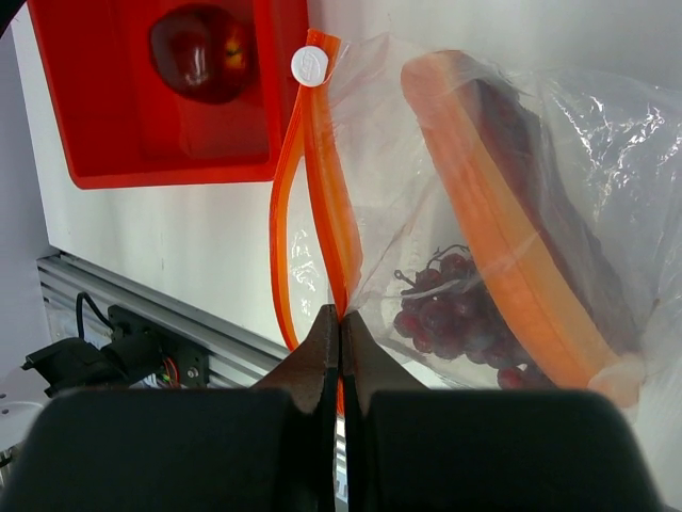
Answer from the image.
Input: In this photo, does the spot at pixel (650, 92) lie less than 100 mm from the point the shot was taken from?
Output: No.
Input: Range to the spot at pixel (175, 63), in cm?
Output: Approximately 34.3 cm.
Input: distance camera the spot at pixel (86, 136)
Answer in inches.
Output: Approximately 17.0 in.
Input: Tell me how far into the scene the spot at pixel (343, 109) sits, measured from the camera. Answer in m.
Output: Approximately 0.307 m.
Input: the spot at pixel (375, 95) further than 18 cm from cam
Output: Yes.
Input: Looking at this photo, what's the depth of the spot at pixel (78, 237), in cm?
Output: Approximately 61.7 cm.
